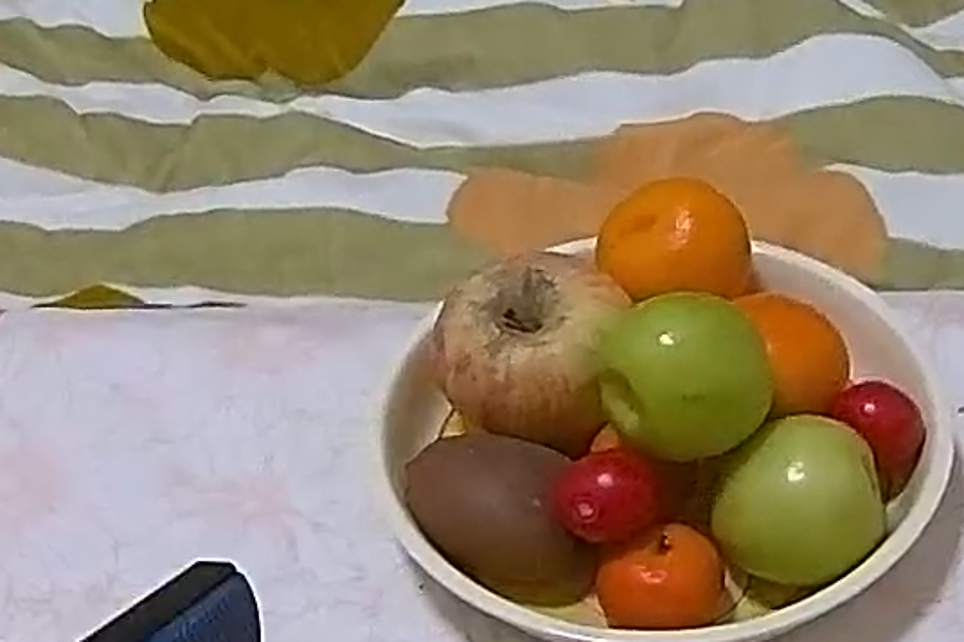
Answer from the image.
[request] Looking at the picture, what's the actual width of the green apple at column 687, row 376?
[reply] about 5.2 centimetres
[request] What's the distance between the green apple at column 687, row 376 and the white bowl at column 878, row 344?
[reply] about 11.3 centimetres
[request] Estimate how far from the lens the green-striped floral quilt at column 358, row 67 is.
[reply] about 103.8 centimetres
[request] Straight-line distance, the kiwi at column 477, row 499 to the green-striped floral quilt at column 358, row 67?
[reply] about 68.5 centimetres
[request] Which is nearest the camera out of the white bowl and the kiwi?
[reply] the kiwi
